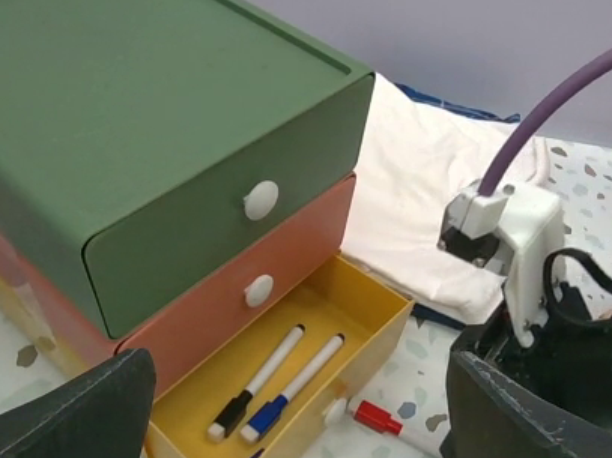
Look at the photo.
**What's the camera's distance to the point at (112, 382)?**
approx. 0.12 metres

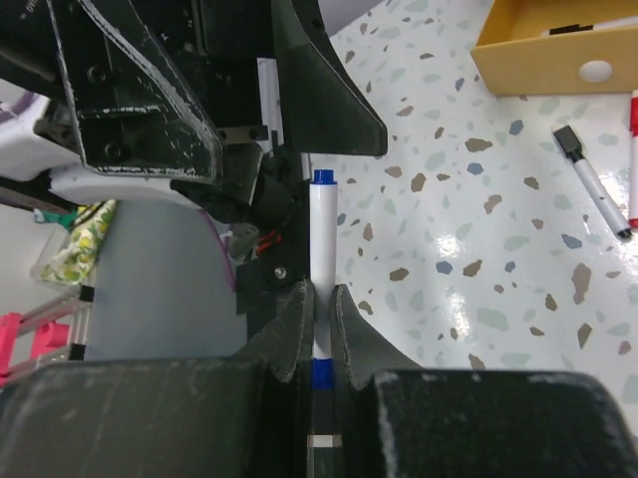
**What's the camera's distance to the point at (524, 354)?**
approx. 0.30 metres

